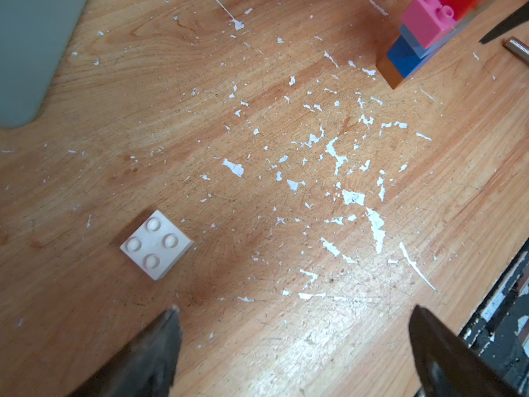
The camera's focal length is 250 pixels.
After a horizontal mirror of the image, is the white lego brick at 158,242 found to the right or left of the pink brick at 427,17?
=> Right.
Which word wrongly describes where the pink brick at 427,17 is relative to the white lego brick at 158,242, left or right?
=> Left.
